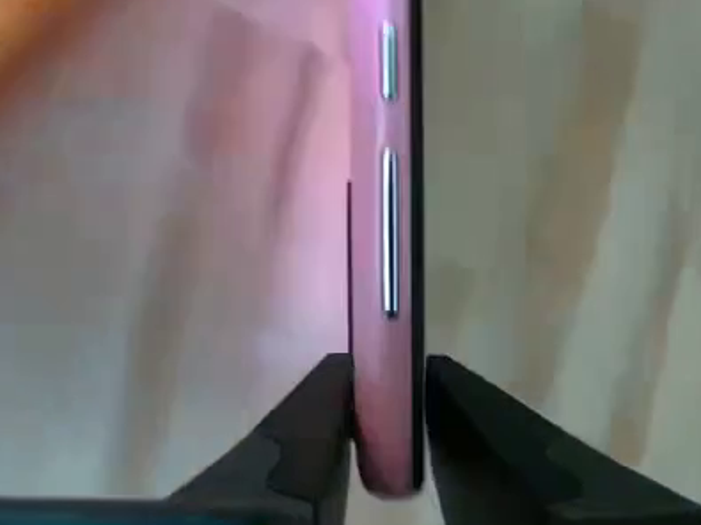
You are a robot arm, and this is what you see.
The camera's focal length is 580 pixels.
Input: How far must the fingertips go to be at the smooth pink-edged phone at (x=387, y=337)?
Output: 2.7 centimeters.
